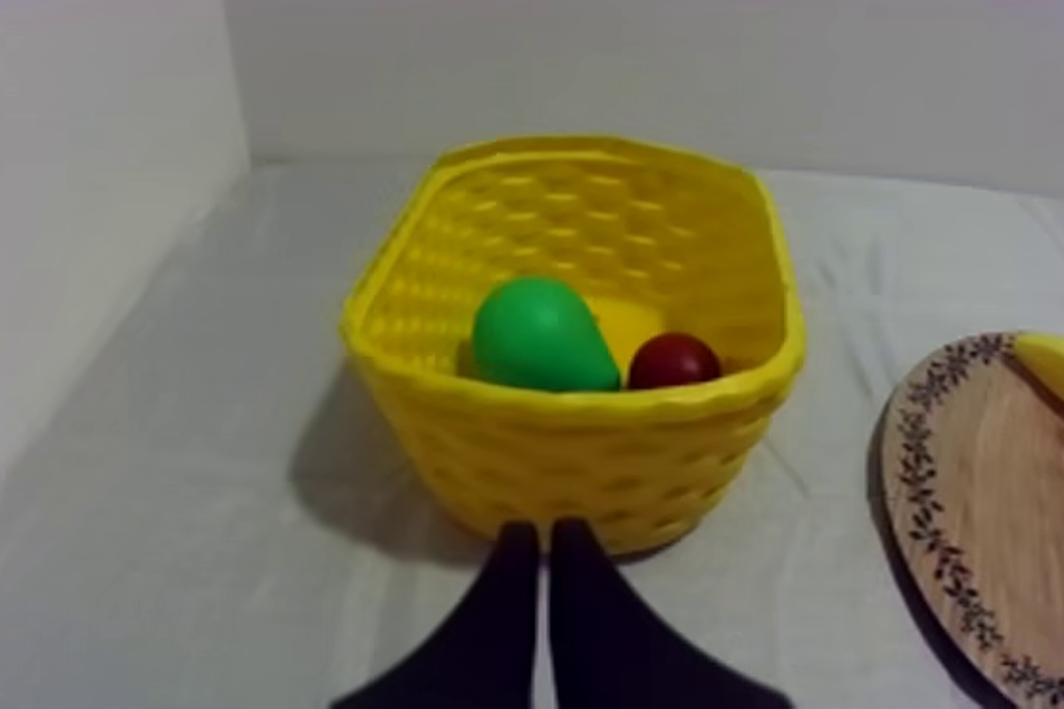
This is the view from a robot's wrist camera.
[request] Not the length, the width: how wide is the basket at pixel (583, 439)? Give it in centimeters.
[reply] Around 17.6 centimeters
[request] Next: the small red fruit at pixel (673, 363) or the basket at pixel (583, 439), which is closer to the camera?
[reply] The basket
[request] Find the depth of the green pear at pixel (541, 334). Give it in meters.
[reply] Around 0.333 meters
